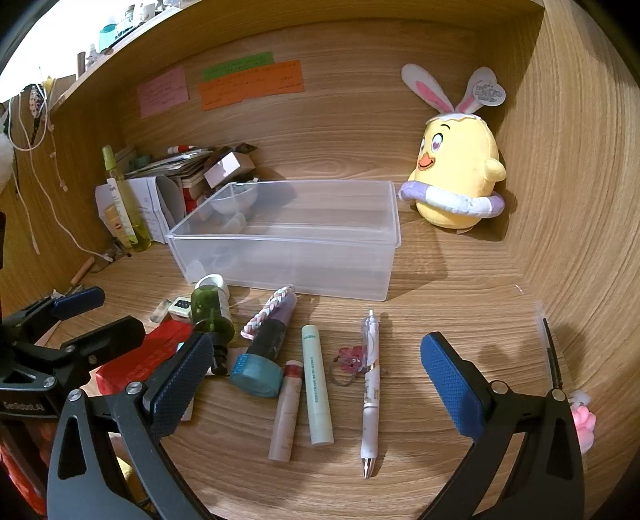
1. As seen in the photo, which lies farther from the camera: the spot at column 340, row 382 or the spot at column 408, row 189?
Farther: the spot at column 408, row 189
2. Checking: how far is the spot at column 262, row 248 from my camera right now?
Maybe 24cm.
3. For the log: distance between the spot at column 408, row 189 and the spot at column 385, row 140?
About 14cm.
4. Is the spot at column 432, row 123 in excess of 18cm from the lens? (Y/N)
Y
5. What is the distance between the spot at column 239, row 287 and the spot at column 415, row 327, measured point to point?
Best guess: 20cm.
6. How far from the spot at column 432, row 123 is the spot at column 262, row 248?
Close to 30cm.
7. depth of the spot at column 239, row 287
Estimated at 29cm.
